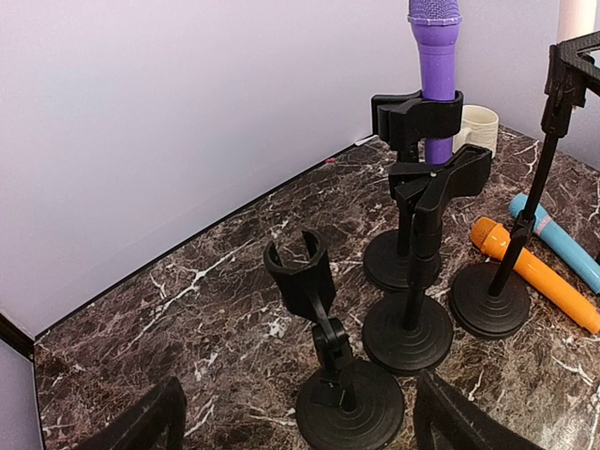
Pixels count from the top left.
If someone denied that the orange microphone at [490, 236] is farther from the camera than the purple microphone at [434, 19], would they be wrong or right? wrong
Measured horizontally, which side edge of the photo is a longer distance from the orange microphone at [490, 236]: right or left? left
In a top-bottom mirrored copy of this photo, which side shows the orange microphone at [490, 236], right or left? right
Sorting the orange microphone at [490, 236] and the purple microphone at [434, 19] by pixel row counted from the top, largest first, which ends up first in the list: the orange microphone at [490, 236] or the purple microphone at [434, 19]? the orange microphone
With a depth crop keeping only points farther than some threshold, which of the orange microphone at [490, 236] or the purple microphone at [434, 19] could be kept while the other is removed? the orange microphone
